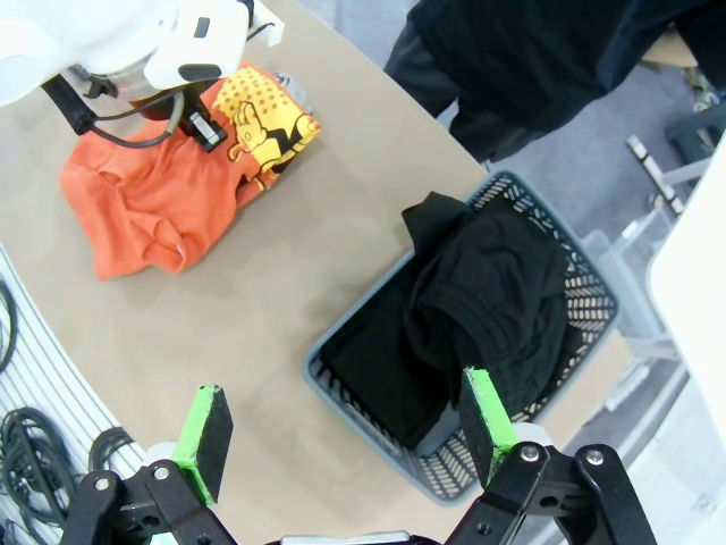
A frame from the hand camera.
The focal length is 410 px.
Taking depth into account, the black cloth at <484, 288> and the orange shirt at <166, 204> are 362 mm apart.
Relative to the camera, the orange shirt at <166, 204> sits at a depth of 441 mm.
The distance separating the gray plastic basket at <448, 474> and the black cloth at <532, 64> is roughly 547 mm.
